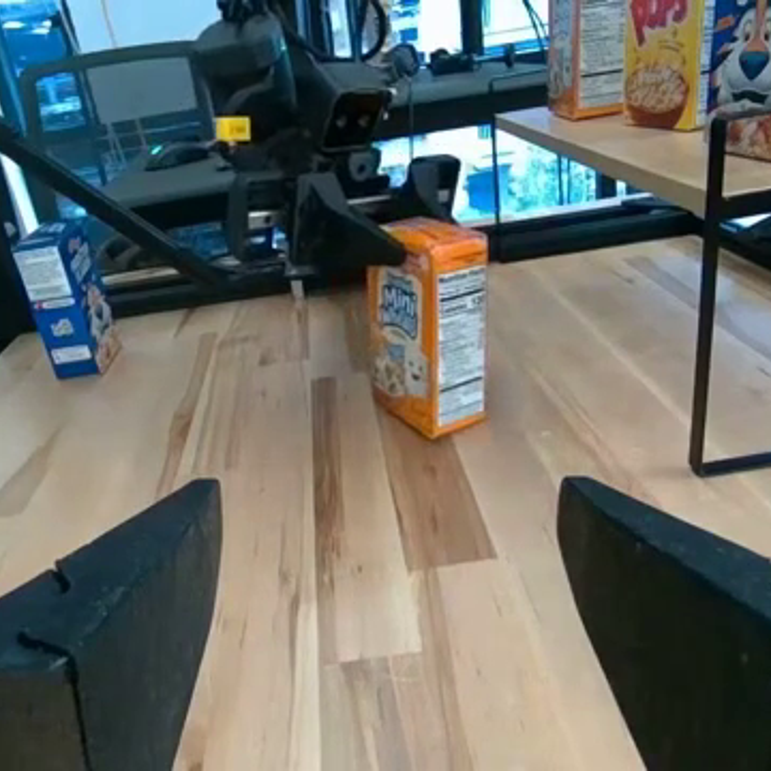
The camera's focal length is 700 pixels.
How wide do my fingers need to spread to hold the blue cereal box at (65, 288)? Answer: 6.4 centimetres.
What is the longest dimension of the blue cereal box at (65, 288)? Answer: 12.9 centimetres.
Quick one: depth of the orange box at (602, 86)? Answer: 54.3 centimetres.
